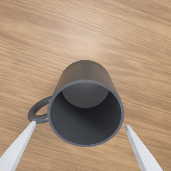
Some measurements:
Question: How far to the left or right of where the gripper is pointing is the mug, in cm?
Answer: right 0.2 centimetres

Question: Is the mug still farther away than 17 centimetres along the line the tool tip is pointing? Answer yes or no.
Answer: no

